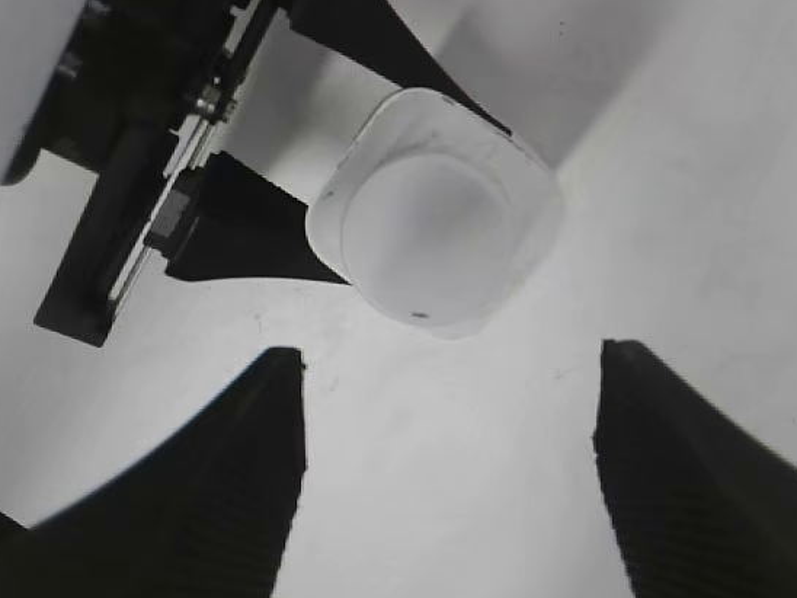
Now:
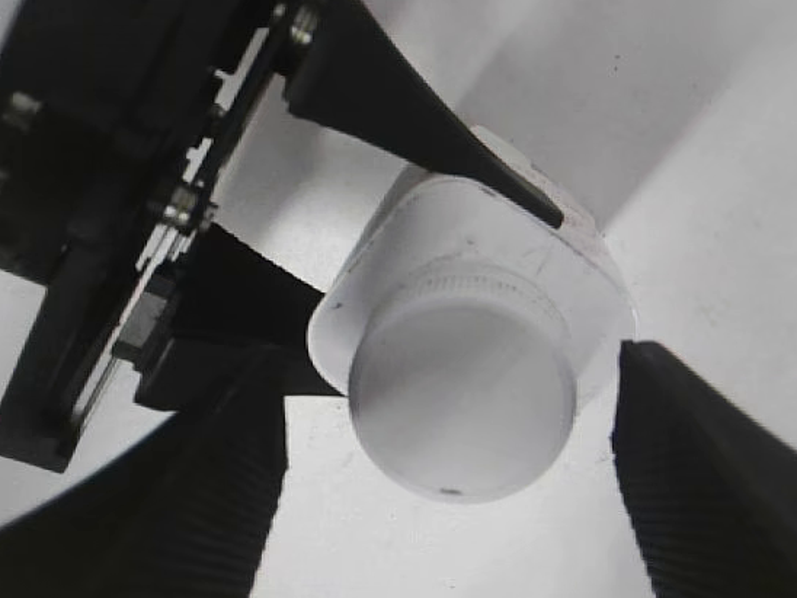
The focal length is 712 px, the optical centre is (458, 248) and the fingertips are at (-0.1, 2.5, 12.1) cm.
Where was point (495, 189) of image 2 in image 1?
[454, 99]
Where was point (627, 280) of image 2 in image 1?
[569, 205]
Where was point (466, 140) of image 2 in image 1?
[429, 60]
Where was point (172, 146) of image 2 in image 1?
[203, 52]
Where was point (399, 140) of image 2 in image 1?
[377, 59]
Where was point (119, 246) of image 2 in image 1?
[158, 136]
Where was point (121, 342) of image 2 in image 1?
[152, 233]
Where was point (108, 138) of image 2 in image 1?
[159, 34]
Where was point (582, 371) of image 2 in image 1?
[524, 237]
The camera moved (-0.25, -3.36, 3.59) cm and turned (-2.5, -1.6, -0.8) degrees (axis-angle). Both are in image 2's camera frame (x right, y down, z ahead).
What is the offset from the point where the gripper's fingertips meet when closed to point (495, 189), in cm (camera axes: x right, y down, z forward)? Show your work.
In image 1: (454, 99)
Lens distortion: small
Without the rotation = (454, 99) rotated by (2.5, 1.6, 0.8) degrees = (476, 66)
Disparity in y = 66 − 189 = -123 px
Pixels from centre = 66 − 248 = -182 px
Depth = (focal length × move down − pixels from centre × move ahead) ÷ disparity = (712 × (-3.36) − (-182) × 3.59) ÷ (-123) = (-2392.32 − (-653.38)) ÷ (-123) = -1738.94 ÷ (-123) = 14.1 cm
Right of the camera = (x − centre x) × depth ÷ focal length = (495 − 458) × 14.1 ÷ 712 = 0.7 cm
Down from the camera = (y − centre y) × depth ÷ focal length = (189 − 248) × 14.1 ÷ 712 = -1.2 cm
From the fingertips = (right, down, depth) − fingertips = (0.7, -1.2, 14.1) − (-0.1, 2.5, 12.1) = (0.8, -3.7, 2.0) cm
Between the fingers? no
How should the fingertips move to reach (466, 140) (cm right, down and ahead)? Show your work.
In image 1: (429, 60)
Lens distortion: small
Without the rotation = (429, 60) rotated by (2.5, 1.6, 0.8) degrees = (452, 26)
Disparity in y = 26 − 140 = -114 px
Pixels from centre = 26 − 248 = -222 px
Depth = (focal length × move down − pixels from centre × move ahead) ÷ disparity = (712 × (-3.36) − (-222) × 3.59) ÷ (-114) = (-2392.32 − (-796.98)) ÷ (-114) = -1595.34 ÷ (-114) = 14.0 cm
Right of the camera = (x − centre x) × depth ÷ focal length = (466 − 458) × 14.0 ÷ 712 = 0.2 cm
Down from the camera = (y − centre y) × depth ÷ focal length = (140 − 248) × 14.0 ÷ 712 = -2.1 cm
From the fingertips = (right, down, depth) − fingertips = (0.2, -2.1, 14.0) − (-0.1, 2.5, 12.1) = (0.3, -4.6, 1.9) cm
Between the fingers? no
